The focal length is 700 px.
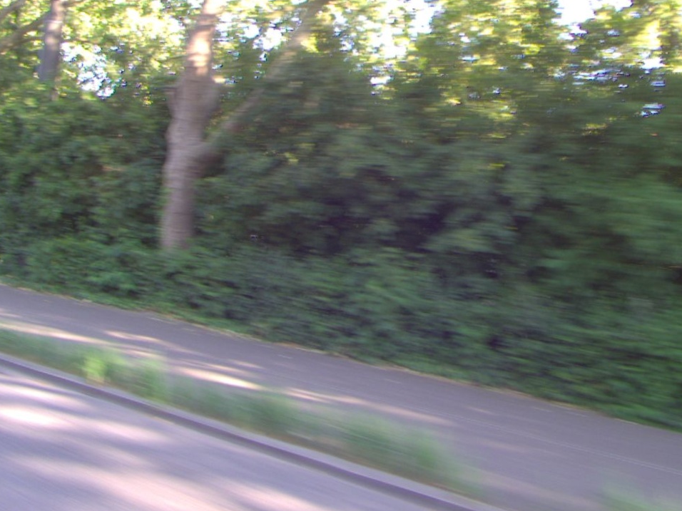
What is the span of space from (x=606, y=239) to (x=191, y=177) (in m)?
7.59

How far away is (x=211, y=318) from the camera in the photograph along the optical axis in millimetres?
12235

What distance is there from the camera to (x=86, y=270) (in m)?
14.3

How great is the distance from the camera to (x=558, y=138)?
9.44m

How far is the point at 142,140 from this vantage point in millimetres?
14181

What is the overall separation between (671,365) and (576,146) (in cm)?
298

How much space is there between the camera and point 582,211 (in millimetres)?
9476

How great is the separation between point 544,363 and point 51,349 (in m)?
5.86

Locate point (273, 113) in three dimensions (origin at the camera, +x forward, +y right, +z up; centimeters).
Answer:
(1176, -110, 224)

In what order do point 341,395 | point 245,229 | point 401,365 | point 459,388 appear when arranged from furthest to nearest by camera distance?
point 245,229 > point 401,365 > point 459,388 > point 341,395

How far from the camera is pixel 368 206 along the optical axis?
1144 cm

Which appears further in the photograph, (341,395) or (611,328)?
(611,328)

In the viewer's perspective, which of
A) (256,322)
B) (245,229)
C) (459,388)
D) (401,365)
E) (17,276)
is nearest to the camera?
(459,388)

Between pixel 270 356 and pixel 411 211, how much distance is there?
3.00 meters

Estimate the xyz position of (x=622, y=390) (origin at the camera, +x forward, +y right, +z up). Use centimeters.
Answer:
(821, 336, -155)

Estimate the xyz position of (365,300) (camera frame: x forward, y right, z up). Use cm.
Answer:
(1027, 37, -63)

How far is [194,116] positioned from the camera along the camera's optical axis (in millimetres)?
13660

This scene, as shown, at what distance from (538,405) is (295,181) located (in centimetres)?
588

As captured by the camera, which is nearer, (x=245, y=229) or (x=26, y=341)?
(x=26, y=341)

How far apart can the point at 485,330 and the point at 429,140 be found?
3.13 m

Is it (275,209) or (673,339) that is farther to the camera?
(275,209)

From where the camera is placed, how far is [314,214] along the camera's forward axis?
11.8 m

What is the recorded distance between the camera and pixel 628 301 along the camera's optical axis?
9146 mm
